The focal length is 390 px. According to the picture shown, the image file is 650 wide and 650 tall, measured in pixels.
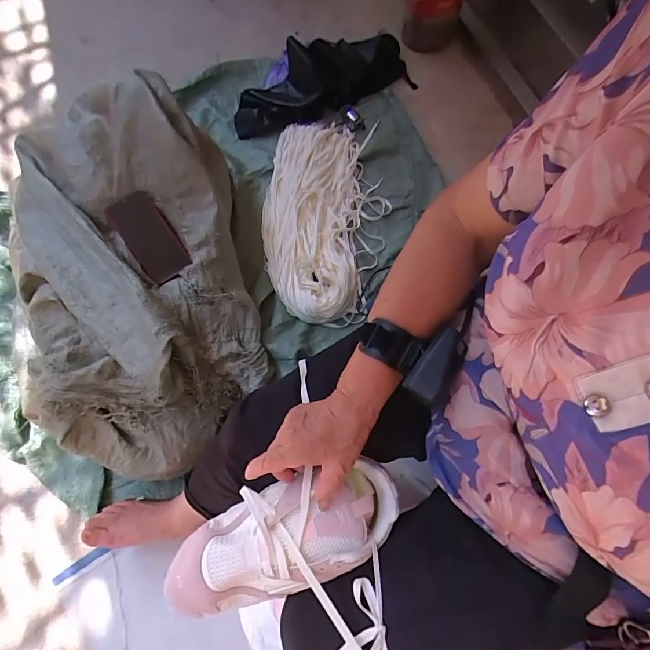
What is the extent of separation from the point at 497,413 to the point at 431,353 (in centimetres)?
7.3

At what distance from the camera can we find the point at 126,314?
639 mm

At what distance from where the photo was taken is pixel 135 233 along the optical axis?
28.60 inches

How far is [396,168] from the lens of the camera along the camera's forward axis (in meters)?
0.99

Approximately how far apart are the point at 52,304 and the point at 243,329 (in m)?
0.33

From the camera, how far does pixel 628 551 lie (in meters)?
0.22

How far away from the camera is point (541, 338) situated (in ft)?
0.81

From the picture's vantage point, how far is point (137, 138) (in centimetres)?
69.3

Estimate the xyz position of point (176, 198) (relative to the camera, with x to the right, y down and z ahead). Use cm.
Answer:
(-28.0, -23.9, 73.2)

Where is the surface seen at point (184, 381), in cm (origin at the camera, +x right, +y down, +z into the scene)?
(-24.4, 9.8, 67.4)

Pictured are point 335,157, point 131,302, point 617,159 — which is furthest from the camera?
point 335,157

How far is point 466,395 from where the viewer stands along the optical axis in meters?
0.35

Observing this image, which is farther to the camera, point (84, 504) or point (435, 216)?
point (84, 504)

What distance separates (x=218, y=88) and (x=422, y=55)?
57.9 centimetres

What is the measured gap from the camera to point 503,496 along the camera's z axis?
1.068 ft

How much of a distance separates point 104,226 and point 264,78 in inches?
27.62

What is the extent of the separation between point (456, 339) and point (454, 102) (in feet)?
3.06

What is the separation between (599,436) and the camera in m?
0.22

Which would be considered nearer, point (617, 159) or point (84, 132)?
point (617, 159)

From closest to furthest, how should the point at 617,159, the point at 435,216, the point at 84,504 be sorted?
the point at 617,159 < the point at 435,216 < the point at 84,504

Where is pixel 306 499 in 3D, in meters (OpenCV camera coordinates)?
(-0.018, 0.172, 0.382)

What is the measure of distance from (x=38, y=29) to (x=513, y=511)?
1.77m
